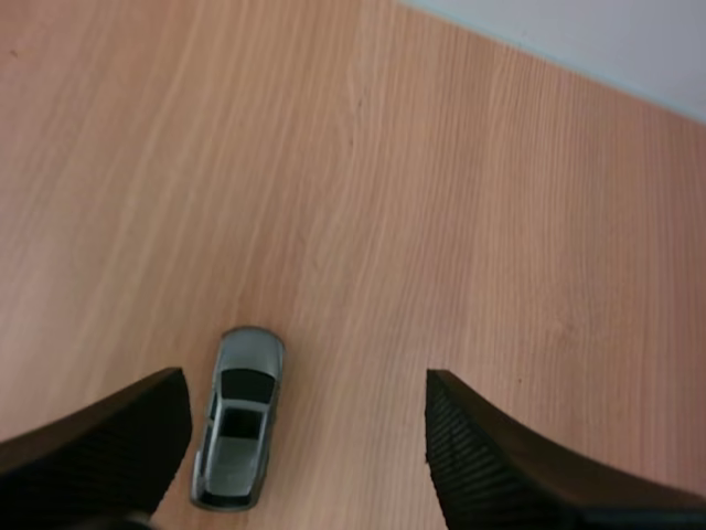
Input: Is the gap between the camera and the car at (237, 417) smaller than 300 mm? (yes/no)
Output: Yes.
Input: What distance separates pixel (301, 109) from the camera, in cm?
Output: Roughly 20.8 cm.
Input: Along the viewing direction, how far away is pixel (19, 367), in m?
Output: Roughly 0.156 m.
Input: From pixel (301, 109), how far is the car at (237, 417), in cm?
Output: Roughly 14.3 cm.
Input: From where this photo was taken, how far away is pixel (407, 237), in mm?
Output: Roughly 210 mm.
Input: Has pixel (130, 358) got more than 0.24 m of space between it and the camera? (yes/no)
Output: No.
